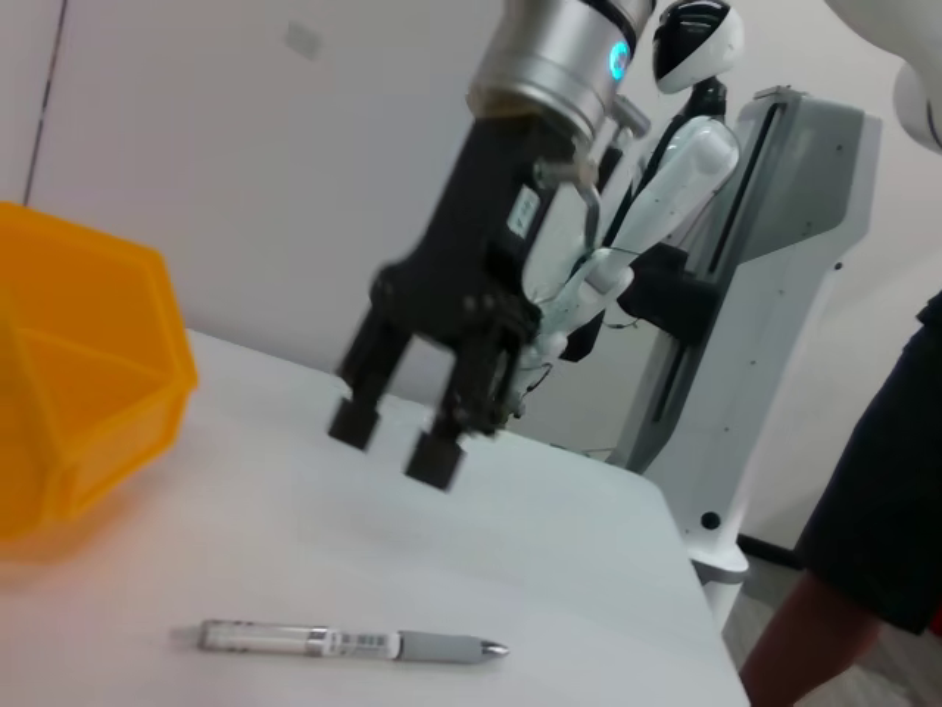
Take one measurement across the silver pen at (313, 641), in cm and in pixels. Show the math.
Actual span: about 13.9 cm
Edges: (196, 635), (508, 651)
Span in pixels = sqrt((508 - 196)^2 + (651 - 635)^2) = 312 px
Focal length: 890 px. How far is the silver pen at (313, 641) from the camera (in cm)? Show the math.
Depth = focal length * actual span / span in pixels = 890 * 13.9 / 312 = 39.7 cm
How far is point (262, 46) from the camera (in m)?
0.733
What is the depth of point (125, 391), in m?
0.465
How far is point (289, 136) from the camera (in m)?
0.750
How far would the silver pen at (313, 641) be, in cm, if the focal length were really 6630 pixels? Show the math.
Depth = focal length * actual span / span in pixels = 6630 * 13.9 / 312 = 295.4 cm
